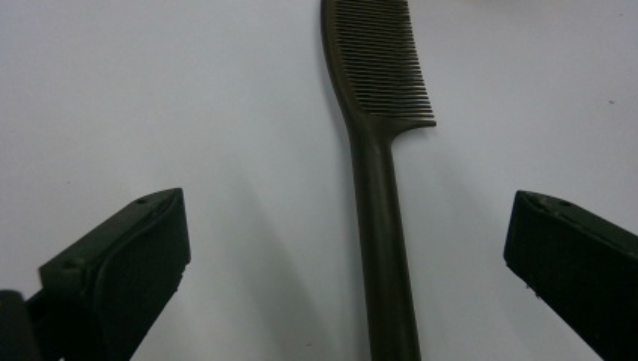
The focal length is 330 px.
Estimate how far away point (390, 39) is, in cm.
17.6
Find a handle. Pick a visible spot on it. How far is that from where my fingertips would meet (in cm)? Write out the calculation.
Where the fingertips would meet: at (344, 199), depth ≈ 11.2 cm
Handle: at (385, 276), depth ≈ 13.6 cm
Ahead = object depth − fingertip depth = 13.6 − 11.2 = 2.4 cm
Right of the fingertips ≈ 1.9 cm
Down from the fingertips ≈ 3.3 cm
Total distance = √(ahead² + right² + down²) = √(2.4² + 1.9² + 3.3²) = 4.5 cm
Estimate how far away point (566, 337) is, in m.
0.15
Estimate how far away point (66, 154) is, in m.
0.14
